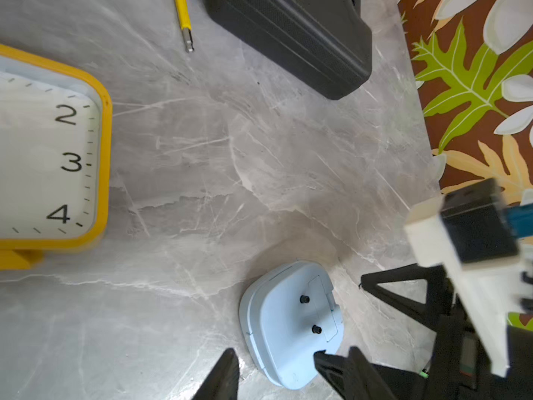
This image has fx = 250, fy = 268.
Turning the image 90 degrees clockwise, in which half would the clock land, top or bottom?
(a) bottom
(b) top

b

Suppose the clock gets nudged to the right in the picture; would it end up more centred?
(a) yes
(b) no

a

